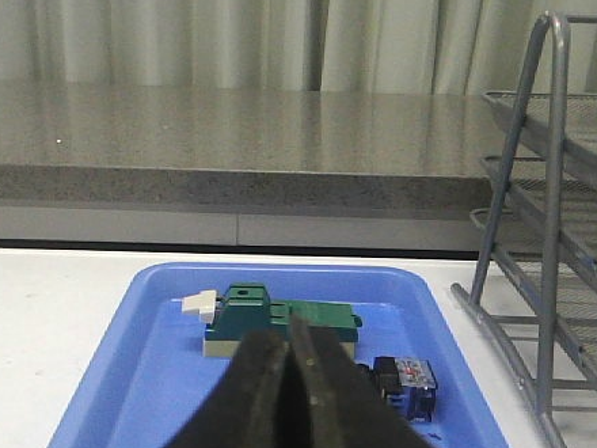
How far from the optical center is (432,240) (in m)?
0.73

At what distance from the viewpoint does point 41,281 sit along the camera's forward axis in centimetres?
64.0

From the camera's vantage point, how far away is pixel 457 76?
3.924 feet

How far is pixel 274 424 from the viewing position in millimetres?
96

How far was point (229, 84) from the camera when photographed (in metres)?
1.19

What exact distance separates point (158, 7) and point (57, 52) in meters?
0.21

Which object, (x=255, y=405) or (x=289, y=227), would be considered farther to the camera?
(x=289, y=227)

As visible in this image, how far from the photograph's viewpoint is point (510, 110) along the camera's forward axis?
54.5 centimetres

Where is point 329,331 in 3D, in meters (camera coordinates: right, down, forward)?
(0.005, 0.019, 0.120)

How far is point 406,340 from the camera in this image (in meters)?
0.56

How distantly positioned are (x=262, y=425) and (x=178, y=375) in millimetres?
424

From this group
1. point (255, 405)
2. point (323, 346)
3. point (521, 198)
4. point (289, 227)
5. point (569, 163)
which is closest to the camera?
point (255, 405)

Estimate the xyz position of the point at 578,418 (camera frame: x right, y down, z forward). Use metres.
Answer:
(0.194, 0.135, 0.470)

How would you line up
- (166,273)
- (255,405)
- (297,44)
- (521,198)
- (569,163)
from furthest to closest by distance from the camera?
(297,44) > (166,273) > (521,198) > (569,163) > (255,405)

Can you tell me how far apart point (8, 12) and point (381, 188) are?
828 mm

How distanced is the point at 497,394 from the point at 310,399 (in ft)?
1.45

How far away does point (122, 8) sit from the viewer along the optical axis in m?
1.18

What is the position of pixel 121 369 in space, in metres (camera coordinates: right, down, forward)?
(-0.125, 0.103, 0.469)

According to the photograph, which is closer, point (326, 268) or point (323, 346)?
point (323, 346)

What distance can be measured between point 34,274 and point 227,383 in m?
0.61

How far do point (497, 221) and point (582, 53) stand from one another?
2.543ft

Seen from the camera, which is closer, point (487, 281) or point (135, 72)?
point (487, 281)

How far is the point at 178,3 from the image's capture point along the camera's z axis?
3.846 feet
